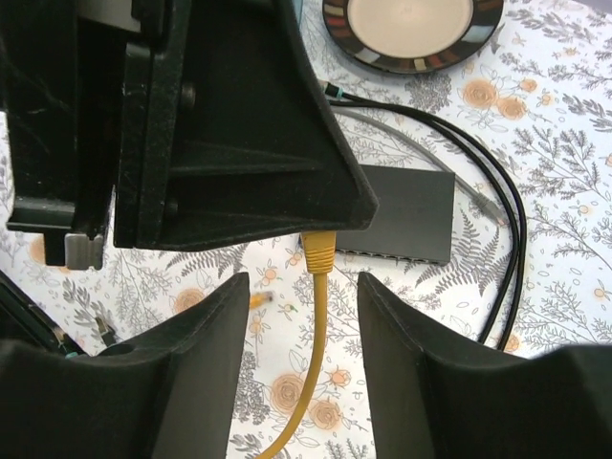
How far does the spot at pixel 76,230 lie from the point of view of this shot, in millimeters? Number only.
75
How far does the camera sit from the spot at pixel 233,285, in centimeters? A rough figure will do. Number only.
13
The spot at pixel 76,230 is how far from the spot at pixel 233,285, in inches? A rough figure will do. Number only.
2
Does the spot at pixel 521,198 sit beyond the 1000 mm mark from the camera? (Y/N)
N.
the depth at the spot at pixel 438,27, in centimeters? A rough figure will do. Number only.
47
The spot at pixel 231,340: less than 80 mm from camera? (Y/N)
N.
